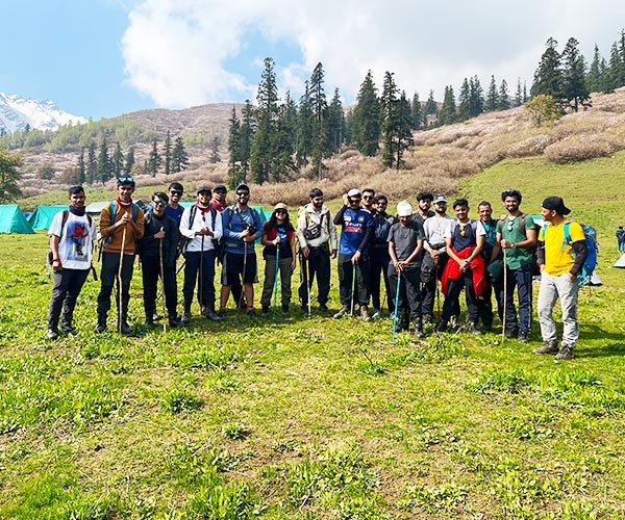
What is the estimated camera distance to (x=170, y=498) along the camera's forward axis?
3982 millimetres

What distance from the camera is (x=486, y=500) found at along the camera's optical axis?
12.9ft

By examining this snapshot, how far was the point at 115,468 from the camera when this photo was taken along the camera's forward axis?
4426 mm

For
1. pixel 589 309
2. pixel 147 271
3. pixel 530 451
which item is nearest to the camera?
pixel 530 451

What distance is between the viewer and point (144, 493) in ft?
13.3

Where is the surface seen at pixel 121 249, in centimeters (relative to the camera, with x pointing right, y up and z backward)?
(-366, 21, -839)

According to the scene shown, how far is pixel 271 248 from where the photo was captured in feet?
33.0

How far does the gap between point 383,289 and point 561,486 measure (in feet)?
30.2

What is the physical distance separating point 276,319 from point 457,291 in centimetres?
389

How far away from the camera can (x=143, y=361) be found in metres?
7.17

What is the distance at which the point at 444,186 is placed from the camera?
46.2 m

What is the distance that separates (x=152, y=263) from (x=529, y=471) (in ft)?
24.0

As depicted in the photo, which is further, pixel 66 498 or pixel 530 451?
pixel 530 451

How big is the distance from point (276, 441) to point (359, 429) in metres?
0.99

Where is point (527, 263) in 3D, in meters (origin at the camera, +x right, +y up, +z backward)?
(4.08, -0.07, -8.32)

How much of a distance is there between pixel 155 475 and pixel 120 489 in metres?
0.33

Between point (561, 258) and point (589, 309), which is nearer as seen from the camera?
point (561, 258)

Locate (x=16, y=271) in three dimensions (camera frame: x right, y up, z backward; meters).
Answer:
(-10.72, -0.43, -15.87)

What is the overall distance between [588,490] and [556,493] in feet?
1.03

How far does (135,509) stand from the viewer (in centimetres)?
384

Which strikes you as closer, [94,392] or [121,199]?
[94,392]

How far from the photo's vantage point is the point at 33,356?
740cm

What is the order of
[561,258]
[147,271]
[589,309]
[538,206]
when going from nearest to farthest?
[561,258] → [147,271] → [589,309] → [538,206]
